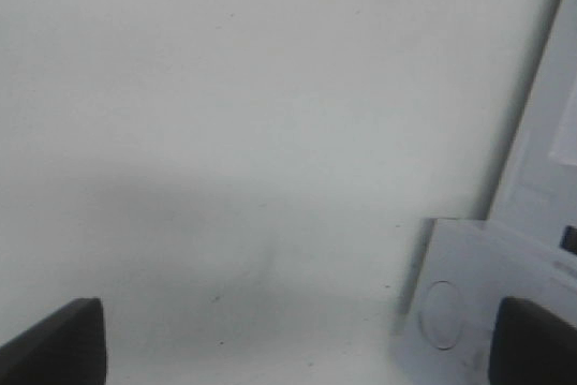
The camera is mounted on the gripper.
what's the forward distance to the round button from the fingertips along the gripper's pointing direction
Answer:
145 millimetres.
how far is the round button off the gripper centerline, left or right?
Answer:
Right 78 millimetres.
